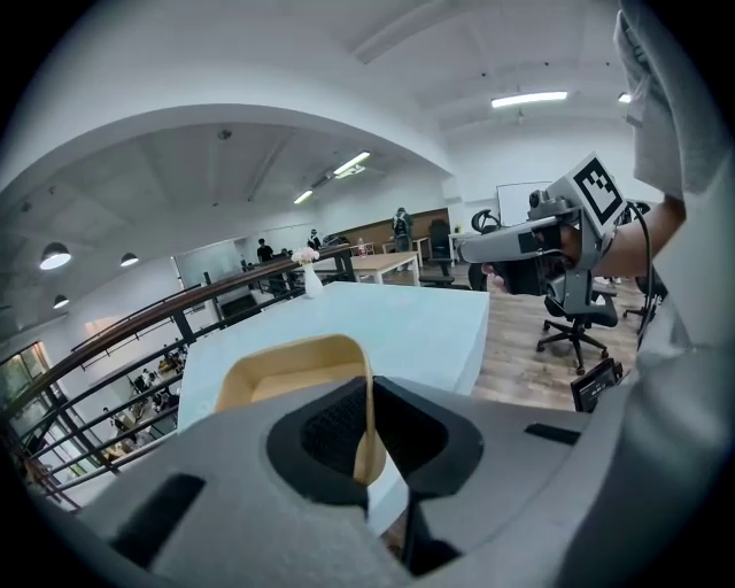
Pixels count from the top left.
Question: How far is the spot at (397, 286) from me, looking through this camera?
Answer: around 90 cm

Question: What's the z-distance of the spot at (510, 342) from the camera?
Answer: around 124 cm

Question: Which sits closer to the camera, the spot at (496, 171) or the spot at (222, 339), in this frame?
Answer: the spot at (222, 339)

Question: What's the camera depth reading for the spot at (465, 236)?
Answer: around 361 cm

